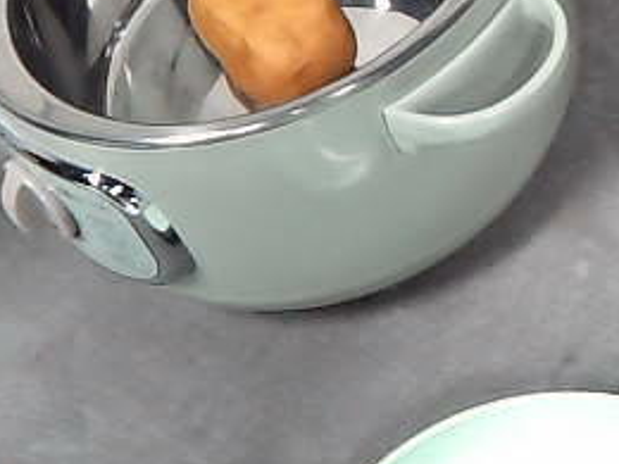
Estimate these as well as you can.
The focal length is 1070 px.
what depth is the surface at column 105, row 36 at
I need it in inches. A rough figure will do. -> About 19 in.
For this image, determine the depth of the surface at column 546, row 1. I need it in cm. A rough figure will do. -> 37 cm from the camera.
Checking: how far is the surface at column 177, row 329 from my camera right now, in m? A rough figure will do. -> About 0.49 m.
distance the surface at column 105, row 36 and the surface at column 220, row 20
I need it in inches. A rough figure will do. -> Somewhere around 2 in.
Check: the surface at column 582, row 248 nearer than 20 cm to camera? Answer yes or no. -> No.
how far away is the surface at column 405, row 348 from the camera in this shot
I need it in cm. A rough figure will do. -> About 45 cm.
